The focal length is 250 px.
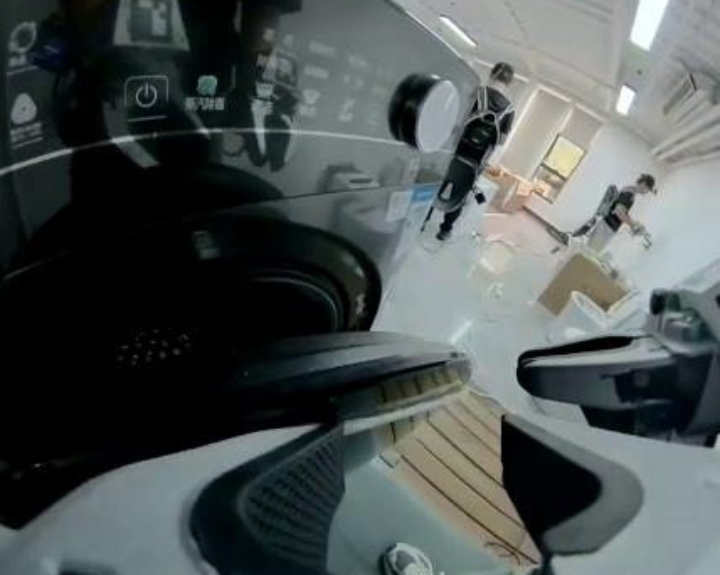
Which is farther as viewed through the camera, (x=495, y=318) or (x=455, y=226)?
(x=455, y=226)

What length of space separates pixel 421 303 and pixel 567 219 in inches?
176.28

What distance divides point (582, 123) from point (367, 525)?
21.030 ft

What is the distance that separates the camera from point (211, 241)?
15.0 centimetres

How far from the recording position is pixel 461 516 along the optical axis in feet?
2.012

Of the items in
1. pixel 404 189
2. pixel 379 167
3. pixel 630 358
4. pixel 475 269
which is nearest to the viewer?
pixel 630 358

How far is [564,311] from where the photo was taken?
167.8 cm

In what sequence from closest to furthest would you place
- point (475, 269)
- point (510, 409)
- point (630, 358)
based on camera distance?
point (630, 358) < point (510, 409) < point (475, 269)

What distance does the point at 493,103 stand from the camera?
1.598 metres

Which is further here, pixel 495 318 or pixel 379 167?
pixel 495 318

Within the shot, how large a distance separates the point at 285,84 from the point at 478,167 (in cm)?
211.4

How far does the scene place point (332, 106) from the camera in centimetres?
14.1

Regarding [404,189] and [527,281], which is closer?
[404,189]

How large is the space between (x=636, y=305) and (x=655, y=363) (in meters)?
2.172

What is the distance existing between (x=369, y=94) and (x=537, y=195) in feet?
18.911

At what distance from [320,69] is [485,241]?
3.033 m

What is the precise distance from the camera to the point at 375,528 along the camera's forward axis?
20.97 inches

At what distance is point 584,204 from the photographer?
3549 mm

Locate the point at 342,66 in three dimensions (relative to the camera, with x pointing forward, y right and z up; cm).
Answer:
(12.5, -1.7, 12.8)

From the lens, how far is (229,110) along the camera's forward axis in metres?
0.107

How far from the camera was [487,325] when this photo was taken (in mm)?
1629

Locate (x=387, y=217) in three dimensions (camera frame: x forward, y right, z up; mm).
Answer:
(264, 28, 74)

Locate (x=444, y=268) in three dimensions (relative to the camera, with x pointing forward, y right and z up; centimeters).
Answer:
(204.2, 70.3, 16.8)
